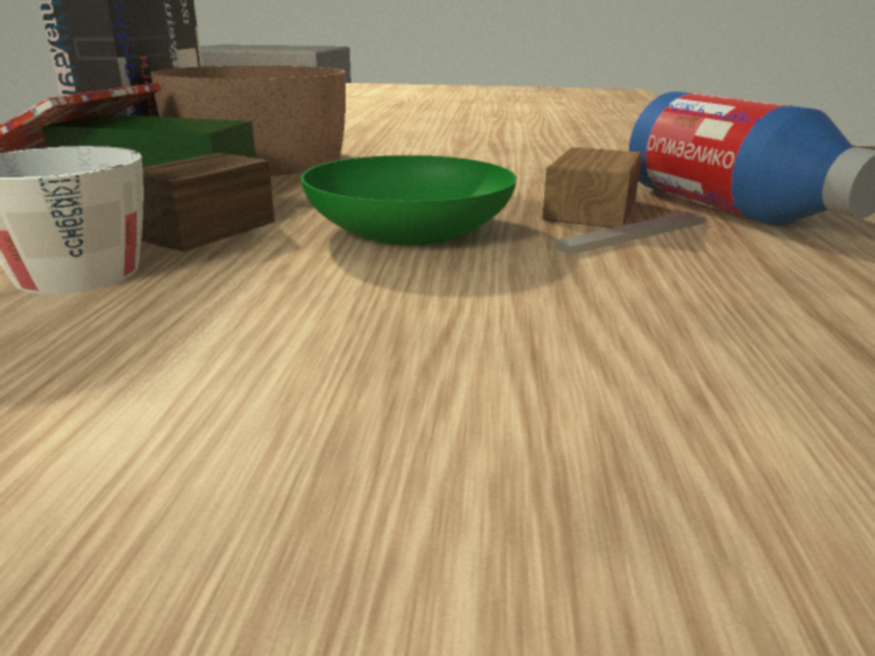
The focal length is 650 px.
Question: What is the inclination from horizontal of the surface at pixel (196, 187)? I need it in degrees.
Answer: 90

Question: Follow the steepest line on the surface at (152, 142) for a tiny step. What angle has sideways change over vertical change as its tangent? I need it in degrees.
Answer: 0

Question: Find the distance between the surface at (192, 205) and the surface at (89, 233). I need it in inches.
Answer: 2.3

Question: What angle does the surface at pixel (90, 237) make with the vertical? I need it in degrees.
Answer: 12

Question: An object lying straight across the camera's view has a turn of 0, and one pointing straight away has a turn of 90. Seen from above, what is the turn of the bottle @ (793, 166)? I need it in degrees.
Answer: 64

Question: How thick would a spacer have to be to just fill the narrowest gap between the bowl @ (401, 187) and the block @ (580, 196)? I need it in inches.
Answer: 0.8

